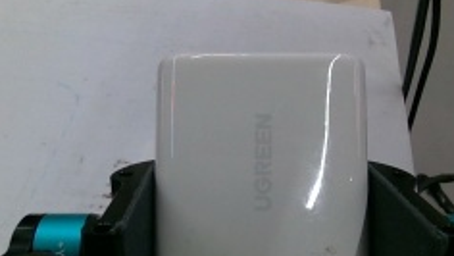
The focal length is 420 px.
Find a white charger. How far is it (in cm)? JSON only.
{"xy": [262, 166], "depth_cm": 9.0}
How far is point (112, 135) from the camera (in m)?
0.361
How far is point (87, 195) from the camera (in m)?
0.325
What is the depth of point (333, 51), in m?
0.436
